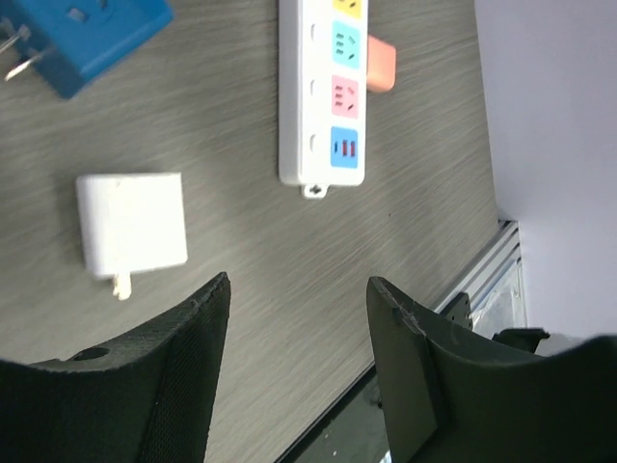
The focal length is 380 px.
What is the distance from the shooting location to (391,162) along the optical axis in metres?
0.415

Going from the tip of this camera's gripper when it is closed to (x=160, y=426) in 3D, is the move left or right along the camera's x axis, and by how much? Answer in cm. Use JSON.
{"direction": "left", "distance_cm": 2.6}

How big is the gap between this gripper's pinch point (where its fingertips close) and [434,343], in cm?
7.7

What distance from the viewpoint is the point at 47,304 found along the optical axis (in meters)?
0.216

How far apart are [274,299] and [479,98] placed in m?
0.426

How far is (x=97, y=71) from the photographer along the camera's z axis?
172mm

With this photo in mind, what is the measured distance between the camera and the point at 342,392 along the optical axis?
1.297 ft

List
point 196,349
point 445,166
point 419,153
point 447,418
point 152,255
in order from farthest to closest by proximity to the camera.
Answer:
point 445,166 → point 419,153 → point 152,255 → point 196,349 → point 447,418

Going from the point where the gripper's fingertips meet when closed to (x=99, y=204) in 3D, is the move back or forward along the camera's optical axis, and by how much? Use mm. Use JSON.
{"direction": "forward", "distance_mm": 52}

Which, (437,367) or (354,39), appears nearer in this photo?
(437,367)

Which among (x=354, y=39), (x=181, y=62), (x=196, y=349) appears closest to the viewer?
(x=196, y=349)

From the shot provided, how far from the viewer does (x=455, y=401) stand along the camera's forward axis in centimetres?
6.5

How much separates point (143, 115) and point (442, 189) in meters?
0.376

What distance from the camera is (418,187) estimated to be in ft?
1.492

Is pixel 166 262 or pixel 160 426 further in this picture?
pixel 166 262

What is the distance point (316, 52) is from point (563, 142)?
465mm

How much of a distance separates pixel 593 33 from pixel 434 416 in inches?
23.96

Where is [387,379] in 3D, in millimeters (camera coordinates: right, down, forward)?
(23, 44, 113)

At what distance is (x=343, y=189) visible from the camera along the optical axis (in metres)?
0.369

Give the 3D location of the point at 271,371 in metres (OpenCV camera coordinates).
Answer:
(-0.033, 0.120, 0.329)

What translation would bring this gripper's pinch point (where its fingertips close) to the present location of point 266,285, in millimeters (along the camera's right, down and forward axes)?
(-33, 26, 169)

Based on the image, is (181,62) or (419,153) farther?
(419,153)

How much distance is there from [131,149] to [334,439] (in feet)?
1.110

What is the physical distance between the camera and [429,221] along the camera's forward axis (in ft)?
1.563

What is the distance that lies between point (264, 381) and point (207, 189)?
0.171m

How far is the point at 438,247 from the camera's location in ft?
1.628

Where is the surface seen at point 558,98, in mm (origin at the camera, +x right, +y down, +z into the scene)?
(361, -195, 543)
